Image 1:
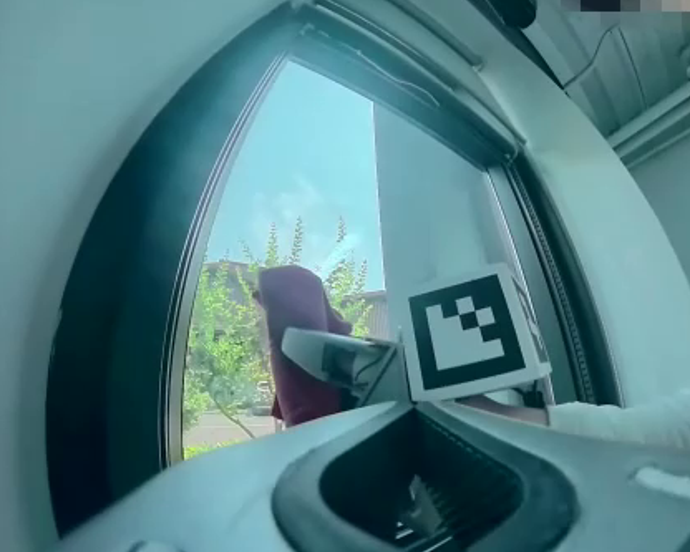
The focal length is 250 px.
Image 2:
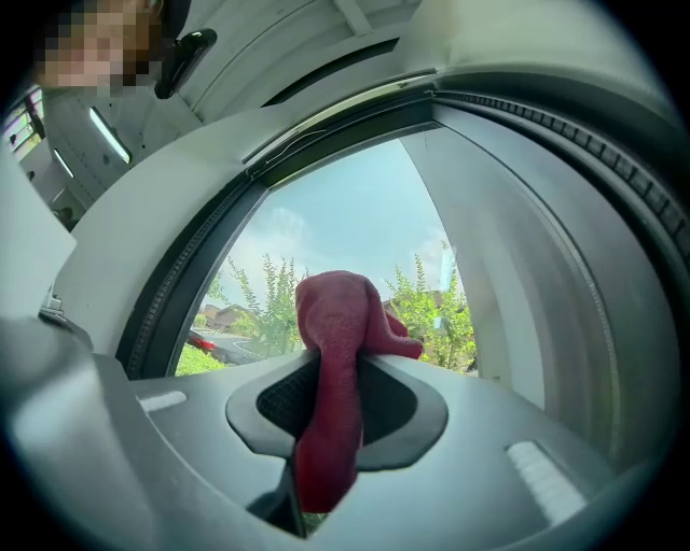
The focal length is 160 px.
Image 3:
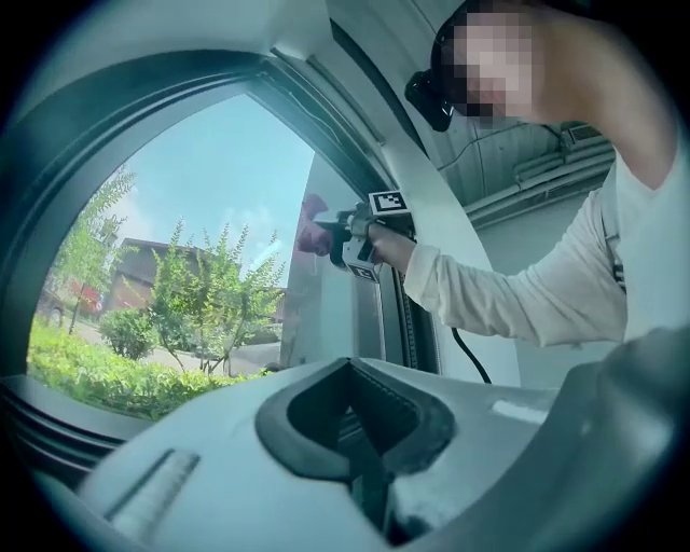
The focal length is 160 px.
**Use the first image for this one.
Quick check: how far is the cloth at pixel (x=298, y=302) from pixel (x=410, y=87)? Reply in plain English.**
56.4 centimeters

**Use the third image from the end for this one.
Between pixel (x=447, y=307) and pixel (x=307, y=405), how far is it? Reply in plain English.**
Around 13.1 centimeters, point to point.

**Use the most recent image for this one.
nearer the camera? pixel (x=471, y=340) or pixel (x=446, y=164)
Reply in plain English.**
Pixel (x=471, y=340) is nearer the lens.

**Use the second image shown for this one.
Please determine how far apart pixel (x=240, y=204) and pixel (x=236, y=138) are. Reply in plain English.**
Looks like 34.4 centimeters.

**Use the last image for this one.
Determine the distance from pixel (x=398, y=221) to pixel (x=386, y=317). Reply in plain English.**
roughly 31.5 centimeters

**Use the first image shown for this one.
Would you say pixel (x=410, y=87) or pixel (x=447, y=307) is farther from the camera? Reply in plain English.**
It would be pixel (x=410, y=87).

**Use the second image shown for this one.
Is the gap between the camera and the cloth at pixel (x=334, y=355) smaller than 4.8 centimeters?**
No.

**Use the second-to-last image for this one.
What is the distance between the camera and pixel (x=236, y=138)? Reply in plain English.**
Roughly 49.5 centimeters.

